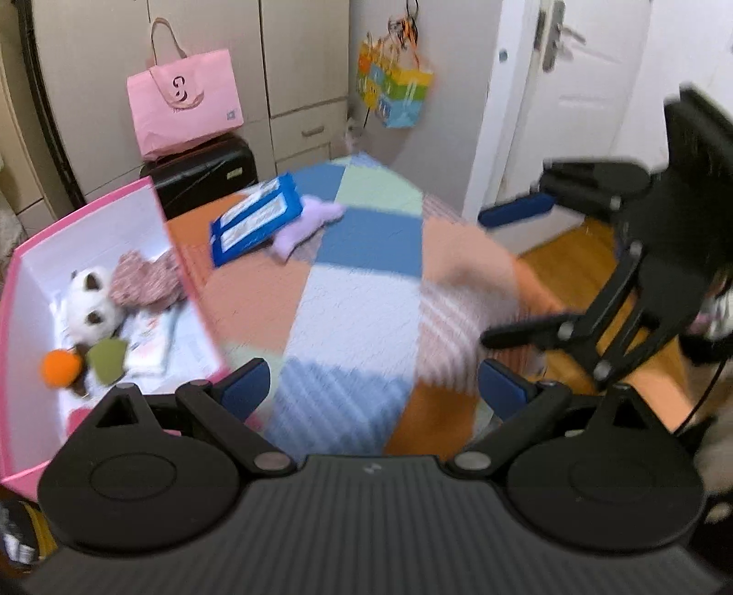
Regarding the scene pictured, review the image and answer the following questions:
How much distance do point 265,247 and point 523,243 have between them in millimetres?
1203

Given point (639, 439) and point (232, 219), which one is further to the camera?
point (232, 219)

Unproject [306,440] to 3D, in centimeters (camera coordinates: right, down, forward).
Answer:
(-5.2, 12.9, 25.4)

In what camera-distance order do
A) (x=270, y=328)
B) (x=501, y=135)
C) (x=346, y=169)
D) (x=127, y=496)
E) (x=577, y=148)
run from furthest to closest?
(x=577, y=148)
(x=501, y=135)
(x=346, y=169)
(x=270, y=328)
(x=127, y=496)

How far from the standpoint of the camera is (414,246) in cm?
42.0

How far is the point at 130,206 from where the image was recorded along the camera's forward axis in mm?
323

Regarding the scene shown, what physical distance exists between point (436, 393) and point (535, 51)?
2.965 ft

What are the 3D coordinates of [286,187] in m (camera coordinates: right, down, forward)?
(-0.101, -0.114, 0.391)

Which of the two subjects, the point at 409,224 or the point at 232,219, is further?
the point at 409,224

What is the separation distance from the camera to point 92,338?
26.0 centimetres

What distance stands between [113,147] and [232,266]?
2.733 feet

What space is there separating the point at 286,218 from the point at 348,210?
0.384ft

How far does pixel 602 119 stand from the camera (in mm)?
1025

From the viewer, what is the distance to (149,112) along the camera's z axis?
71.2 cm

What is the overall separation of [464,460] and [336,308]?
0.30 m

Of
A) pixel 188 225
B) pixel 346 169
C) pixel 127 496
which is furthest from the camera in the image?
pixel 346 169

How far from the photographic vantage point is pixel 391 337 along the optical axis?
0.33 meters

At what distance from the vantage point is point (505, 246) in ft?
4.13

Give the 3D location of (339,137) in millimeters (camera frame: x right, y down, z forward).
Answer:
(-125, -592, 1312)

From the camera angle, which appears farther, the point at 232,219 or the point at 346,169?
the point at 346,169

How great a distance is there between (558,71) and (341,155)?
2.933ft

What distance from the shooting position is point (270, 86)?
1012 mm

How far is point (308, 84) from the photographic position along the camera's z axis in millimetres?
1096
